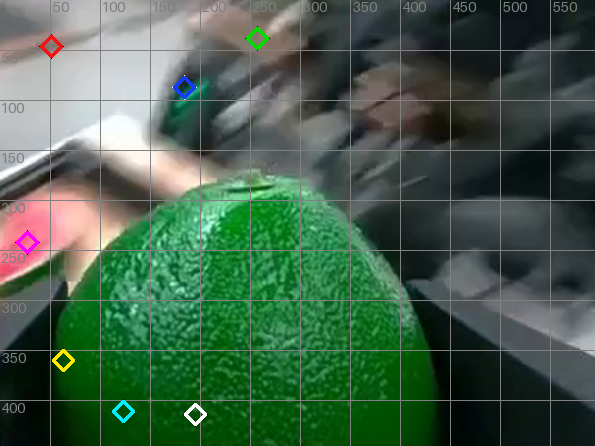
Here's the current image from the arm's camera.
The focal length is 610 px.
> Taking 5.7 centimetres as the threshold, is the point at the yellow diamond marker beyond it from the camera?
Yes.
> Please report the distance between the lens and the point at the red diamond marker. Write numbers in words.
Three hundred eighteen centimetres.
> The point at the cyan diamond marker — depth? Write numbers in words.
Eight centimetres.
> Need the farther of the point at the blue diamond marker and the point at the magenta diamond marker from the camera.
The point at the blue diamond marker.
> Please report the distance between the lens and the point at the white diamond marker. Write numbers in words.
Eight centimetres.
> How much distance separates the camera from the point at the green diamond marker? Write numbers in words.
One hundred sixty-two centimetres.
